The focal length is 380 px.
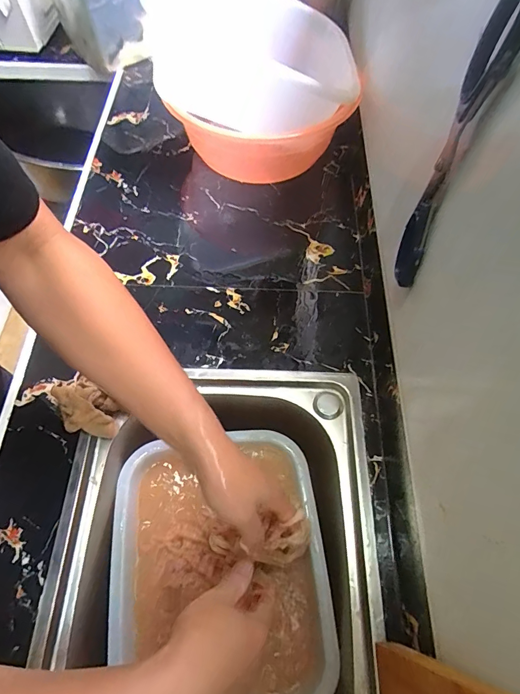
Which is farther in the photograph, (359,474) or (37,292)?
(359,474)

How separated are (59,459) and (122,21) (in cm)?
82.5

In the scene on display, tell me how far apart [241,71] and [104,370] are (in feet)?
2.394

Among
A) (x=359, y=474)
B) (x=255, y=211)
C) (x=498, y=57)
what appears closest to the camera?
(x=498, y=57)

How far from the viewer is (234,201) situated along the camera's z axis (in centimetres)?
68.3

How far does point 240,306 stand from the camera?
568mm

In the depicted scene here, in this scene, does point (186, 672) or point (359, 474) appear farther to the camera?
point (359, 474)

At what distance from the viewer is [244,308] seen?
0.566m

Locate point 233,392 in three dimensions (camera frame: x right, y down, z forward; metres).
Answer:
(-0.036, 0.062, 0.504)

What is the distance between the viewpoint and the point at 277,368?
516 millimetres

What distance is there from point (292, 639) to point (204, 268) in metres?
0.517

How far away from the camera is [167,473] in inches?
19.69

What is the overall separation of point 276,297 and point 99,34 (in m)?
0.626

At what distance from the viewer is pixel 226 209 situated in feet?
2.212

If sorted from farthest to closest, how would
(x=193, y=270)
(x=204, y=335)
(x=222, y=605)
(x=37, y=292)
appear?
(x=193, y=270) → (x=204, y=335) → (x=37, y=292) → (x=222, y=605)

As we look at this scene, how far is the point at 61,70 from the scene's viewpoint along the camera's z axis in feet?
2.789

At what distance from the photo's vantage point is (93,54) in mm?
812

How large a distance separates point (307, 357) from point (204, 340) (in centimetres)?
14.5

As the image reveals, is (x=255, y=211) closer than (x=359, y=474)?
No

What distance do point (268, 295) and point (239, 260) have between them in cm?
8.4

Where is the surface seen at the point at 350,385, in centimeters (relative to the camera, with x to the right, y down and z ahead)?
(11.6, 5.2, 49.1)

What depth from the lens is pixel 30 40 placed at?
32.10 inches

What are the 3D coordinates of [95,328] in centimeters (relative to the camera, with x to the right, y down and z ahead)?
(-13.9, -1.4, 32.5)
